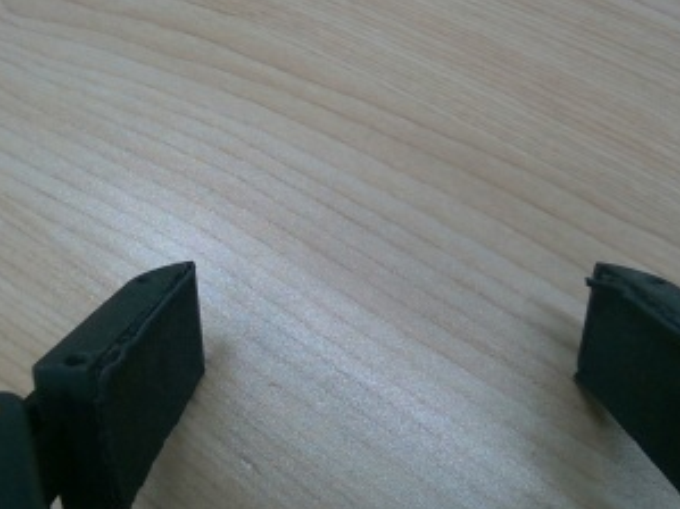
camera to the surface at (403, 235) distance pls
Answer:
0.118 meters from the camera.
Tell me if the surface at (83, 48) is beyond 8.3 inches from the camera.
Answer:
no
